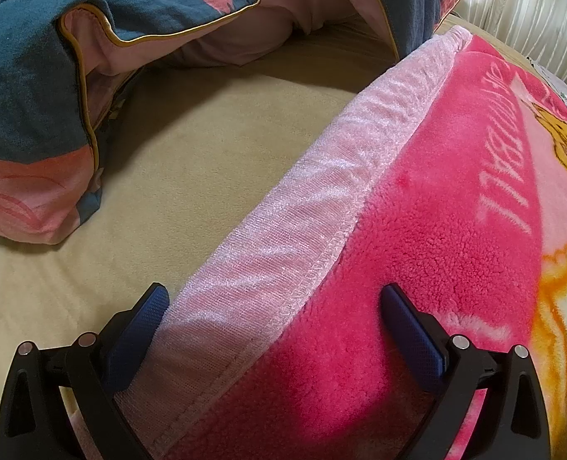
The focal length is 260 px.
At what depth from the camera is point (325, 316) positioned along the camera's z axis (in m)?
0.087

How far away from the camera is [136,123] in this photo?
163 millimetres

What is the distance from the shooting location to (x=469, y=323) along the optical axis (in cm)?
8.4

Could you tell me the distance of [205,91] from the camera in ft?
0.612

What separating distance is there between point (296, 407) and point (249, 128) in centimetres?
15.8

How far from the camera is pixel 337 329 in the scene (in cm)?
8.5

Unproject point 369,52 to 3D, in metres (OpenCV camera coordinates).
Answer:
(0.102, -0.203, 0.232)

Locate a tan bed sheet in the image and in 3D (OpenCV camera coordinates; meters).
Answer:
(198, 152), at (-0.052, -0.047, 0.146)

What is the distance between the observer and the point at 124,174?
0.449 ft

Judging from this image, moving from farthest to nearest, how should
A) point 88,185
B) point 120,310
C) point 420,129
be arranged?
point 420,129 > point 88,185 > point 120,310

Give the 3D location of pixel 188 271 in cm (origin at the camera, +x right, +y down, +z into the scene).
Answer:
(-4.2, 1.9, 10.7)

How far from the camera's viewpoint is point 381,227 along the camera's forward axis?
107 millimetres

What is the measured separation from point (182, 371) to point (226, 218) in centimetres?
7.4

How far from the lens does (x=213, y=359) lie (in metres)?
0.074

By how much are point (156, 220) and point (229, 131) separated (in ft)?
0.253

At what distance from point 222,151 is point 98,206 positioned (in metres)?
0.085

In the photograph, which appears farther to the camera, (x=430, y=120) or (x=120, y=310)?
(x=430, y=120)

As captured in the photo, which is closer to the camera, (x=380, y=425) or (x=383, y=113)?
(x=380, y=425)

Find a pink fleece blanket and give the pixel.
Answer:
(417, 211)
